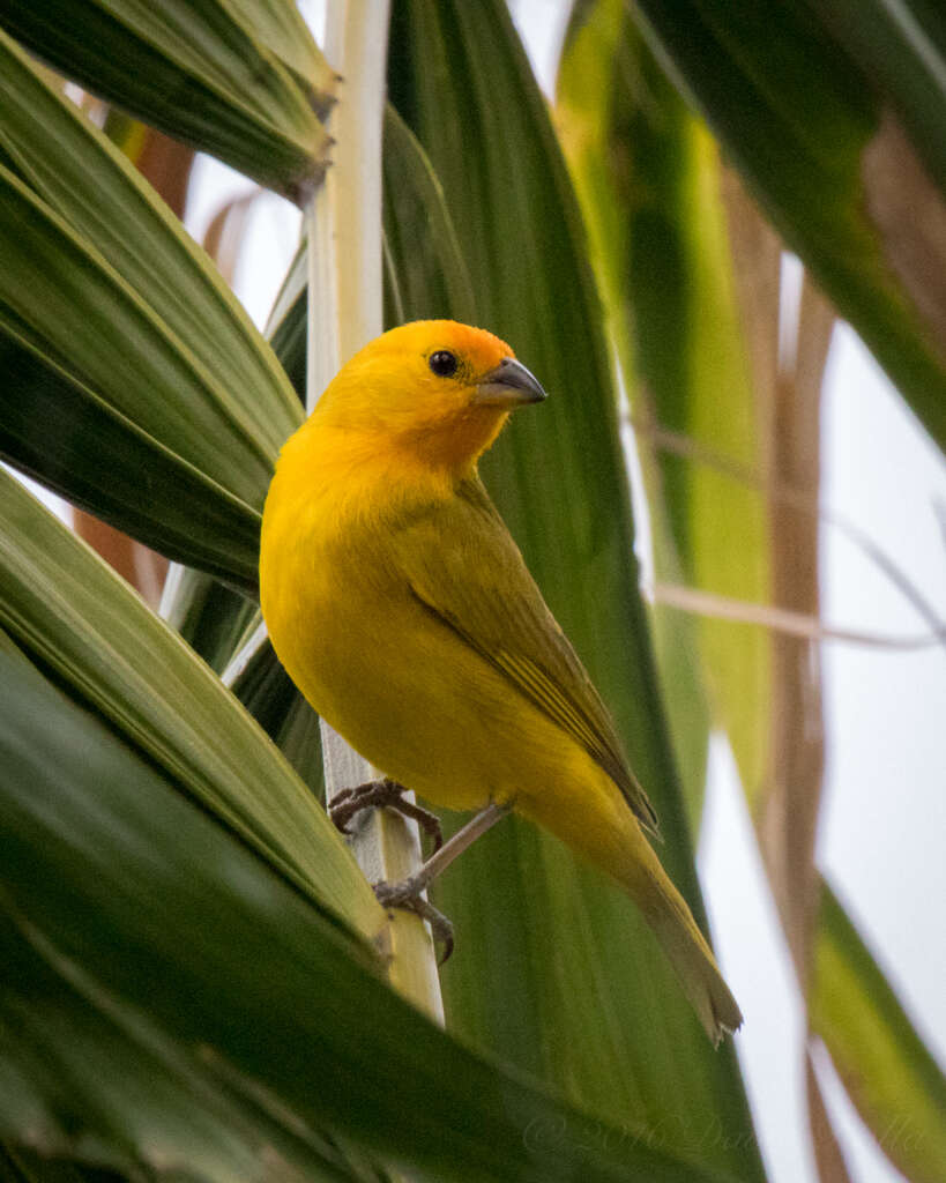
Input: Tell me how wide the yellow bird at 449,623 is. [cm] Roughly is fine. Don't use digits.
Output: four centimetres
